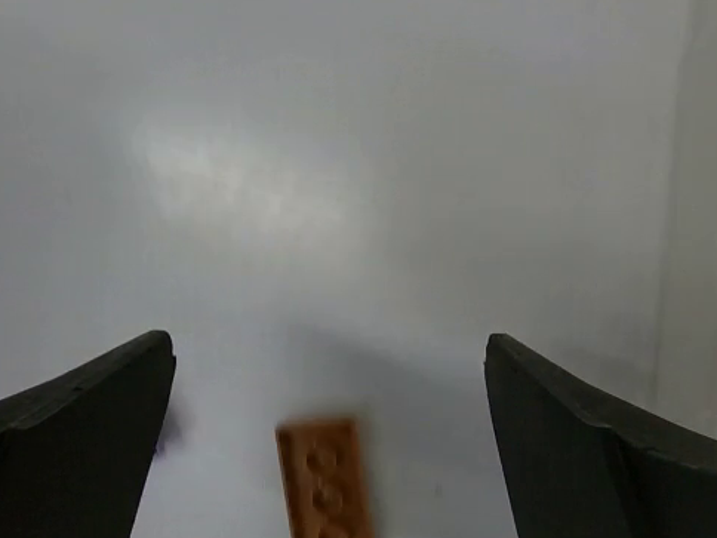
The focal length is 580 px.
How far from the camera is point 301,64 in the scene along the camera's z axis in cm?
22.6

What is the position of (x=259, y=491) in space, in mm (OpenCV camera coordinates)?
(-40, 91, 235)

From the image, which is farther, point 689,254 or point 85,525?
point 689,254

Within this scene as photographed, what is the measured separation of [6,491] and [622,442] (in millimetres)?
83

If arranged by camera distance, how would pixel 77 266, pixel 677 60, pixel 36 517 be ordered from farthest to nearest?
pixel 77 266
pixel 677 60
pixel 36 517

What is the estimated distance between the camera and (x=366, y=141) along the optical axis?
8.87 inches

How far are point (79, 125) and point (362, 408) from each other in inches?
6.35

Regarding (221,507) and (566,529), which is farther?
(221,507)

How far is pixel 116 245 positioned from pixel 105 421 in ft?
0.470

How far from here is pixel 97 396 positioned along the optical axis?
10.3 cm

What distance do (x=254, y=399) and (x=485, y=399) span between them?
0.301 ft

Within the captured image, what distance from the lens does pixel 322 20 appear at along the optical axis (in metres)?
0.224

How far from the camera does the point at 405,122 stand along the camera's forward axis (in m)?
0.224

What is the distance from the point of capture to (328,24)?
0.735 ft

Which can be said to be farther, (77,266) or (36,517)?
(77,266)

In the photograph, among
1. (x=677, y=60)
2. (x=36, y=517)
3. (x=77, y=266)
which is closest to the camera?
(x=36, y=517)

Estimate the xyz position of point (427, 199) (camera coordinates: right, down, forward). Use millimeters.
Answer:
(26, -27, 225)

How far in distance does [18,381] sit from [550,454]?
226 millimetres

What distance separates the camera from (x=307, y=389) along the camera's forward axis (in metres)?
0.232

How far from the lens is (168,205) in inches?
9.13

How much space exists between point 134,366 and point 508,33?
180mm

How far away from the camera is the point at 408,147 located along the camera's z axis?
0.224m

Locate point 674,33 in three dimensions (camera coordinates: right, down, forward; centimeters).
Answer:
(11.7, -8.7, 21.5)
